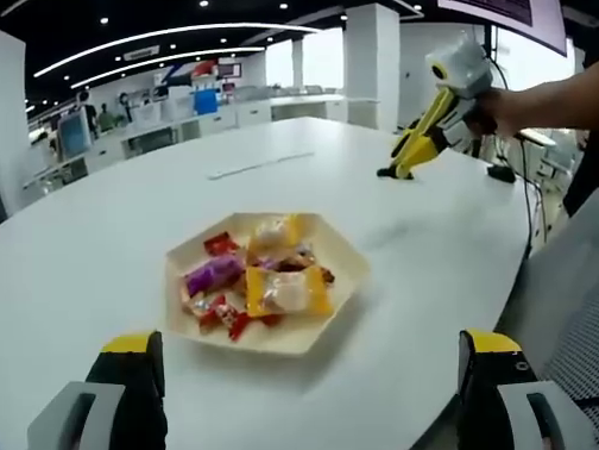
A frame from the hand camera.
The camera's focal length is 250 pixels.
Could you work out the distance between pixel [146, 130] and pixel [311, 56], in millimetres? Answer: Close to 5083 millimetres.
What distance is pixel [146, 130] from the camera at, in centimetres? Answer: 186.1 centimetres, roughly.
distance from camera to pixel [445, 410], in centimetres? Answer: Its depth is about 12.5 centimetres.
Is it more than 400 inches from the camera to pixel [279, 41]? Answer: nope
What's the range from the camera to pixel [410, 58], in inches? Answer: 152.5 inches from the camera.
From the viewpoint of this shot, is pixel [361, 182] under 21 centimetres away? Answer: nope
